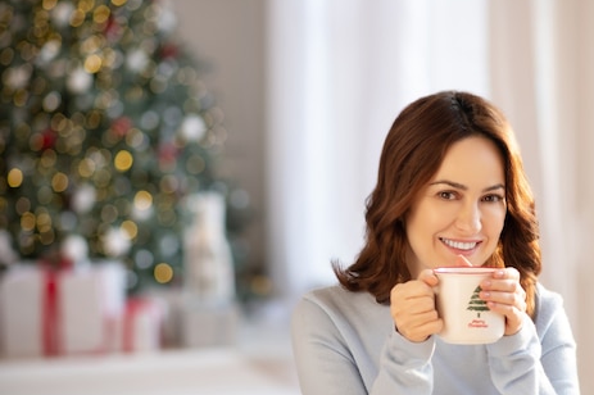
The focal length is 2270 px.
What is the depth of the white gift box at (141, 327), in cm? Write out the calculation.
Endpoints: (144, 297), (144, 351)
Physical size ≈ 18.2 cm
Size in the image = 351 − 297 = 54 px
Distance from the camera = focal length × physical size / size in the image = 2270 × 18.2 / 54 = 765.1 cm
